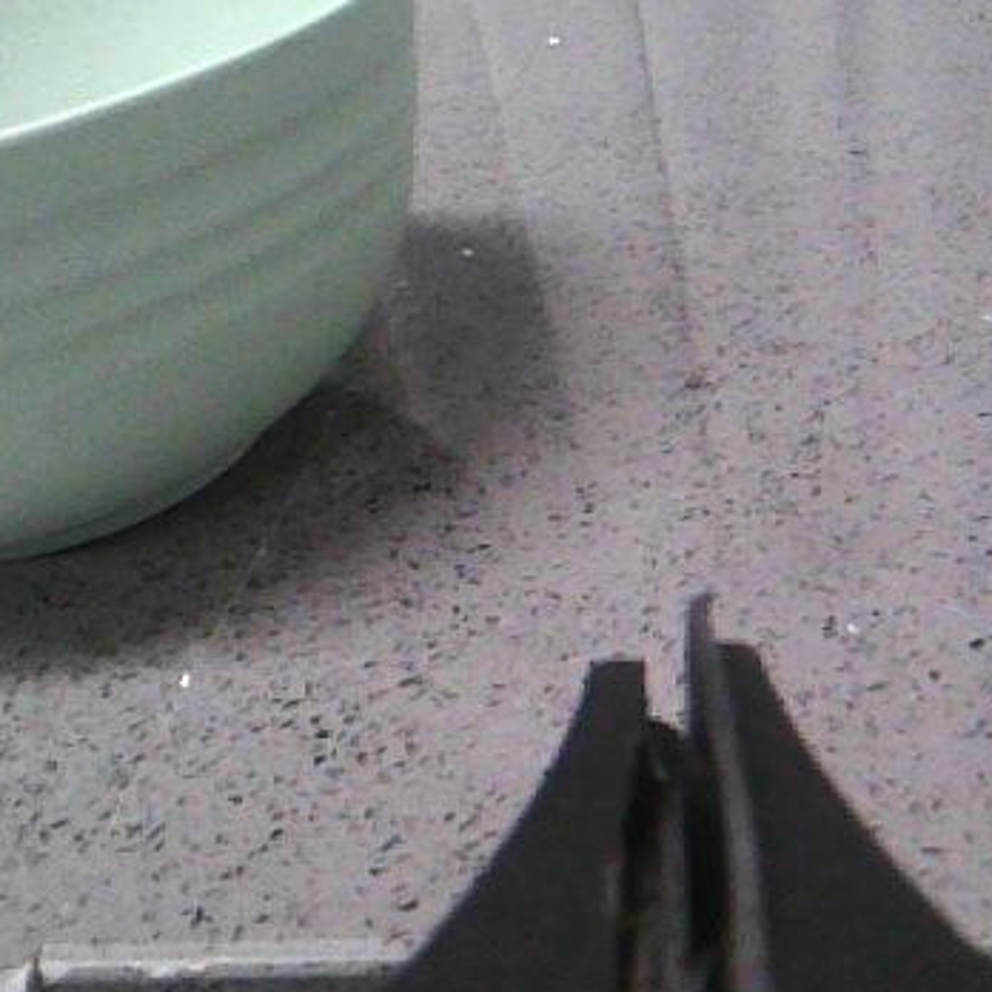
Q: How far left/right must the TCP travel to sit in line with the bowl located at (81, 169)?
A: 8.9 cm to the left.
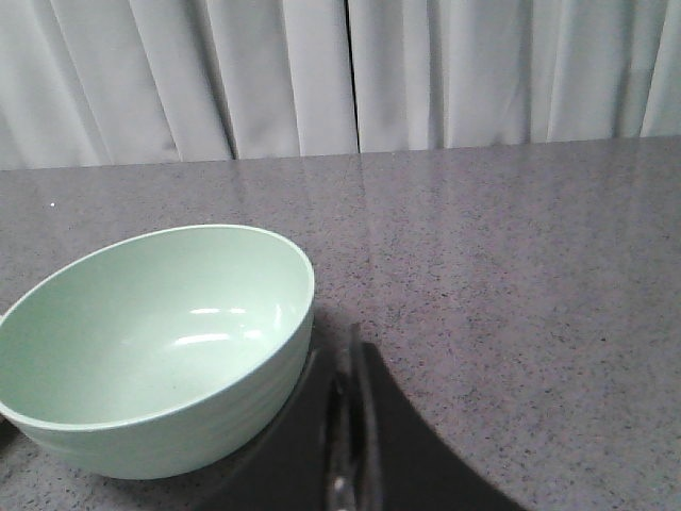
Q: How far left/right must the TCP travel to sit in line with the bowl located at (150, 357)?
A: 14.7 cm to the left.
